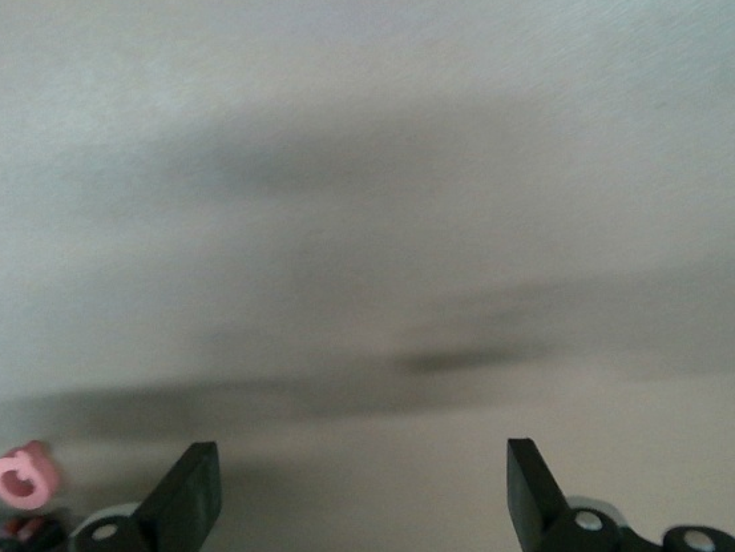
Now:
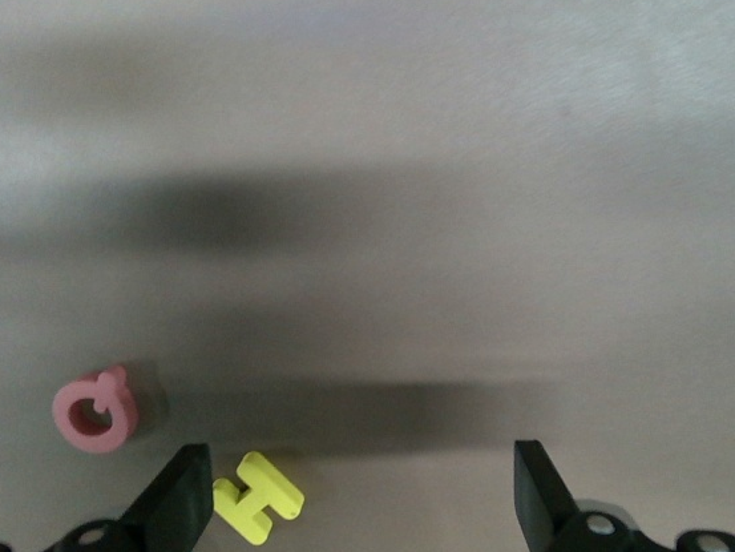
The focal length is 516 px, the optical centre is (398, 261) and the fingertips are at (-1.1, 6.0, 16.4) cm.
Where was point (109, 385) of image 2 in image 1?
[26, 459]
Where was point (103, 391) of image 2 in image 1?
[22, 464]
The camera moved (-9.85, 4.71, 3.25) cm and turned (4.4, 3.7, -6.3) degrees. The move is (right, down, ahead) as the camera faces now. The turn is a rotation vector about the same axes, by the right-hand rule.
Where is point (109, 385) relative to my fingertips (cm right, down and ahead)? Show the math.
Same point in image 1: (26, 459)
Lens distortion: small
Corrected for the turn = (26, 459) rotated by (-4.4, -3.7, 6.3) degrees = (-64, 470)
Disparity in x = -64 − 109 = -173 px
Pixels from centre = -64 − 398 = -462 px
Depth = (focal length × move right − pixels from centre × move ahead) ÷ disparity = (516 × (-9.85) − (-462) × 3.25) ÷ (-173) = (-5082.6 − (-1501.5)) ÷ (-173) = -3581.1 ÷ (-173) = 20.7 cm
Right of the camera = (x − centre x) × depth ÷ focal length = (109 − 398) × 20.7 ÷ 516 = -11.6 cm
Down from the camera = (y − centre y) × depth ÷ focal length = (385 − 261) × 20.7 ÷ 516 = 5.0 cm
Offset = (right, down, depth) − fingertips = (-11.6, 5.0, 20.7) − (-1.1, 6.0, 16.4) = (-10.5, -1.0, 4.3) cm
Is that point where the fingertips would close? no
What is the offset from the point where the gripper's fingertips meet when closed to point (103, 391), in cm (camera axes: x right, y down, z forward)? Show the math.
Same point in image 1: (22, 464)
Lens distortion: small
Corrected for the turn = (22, 464) rotated by (-4.4, -3.7, 6.3) degrees = (-70, 475)
Disparity in x = -70 − 103 = -173 px
Pixels from centre = -70 − 398 = -468 px
Depth = (focal length × move right − pixels from centre × move ahead) ÷ disparity = (516 × (-9.85) − (-468) × 3.25) ÷ (-173) = (-5082.6 − (-1521)) ÷ (-173) = -3561.6 ÷ (-173) = 20.6 cm
Right of the camera ≈ -11.9 cm
Down from the camera ≈ 5.3 cm
Offset = (right, down, depth) − fingertips = (-11.9, 5.3, 20.6) − (-1.1, 6.0, 16.4) = (-10.8, -0.7, 4.2) cm
Is that point where the fingertips would close? no
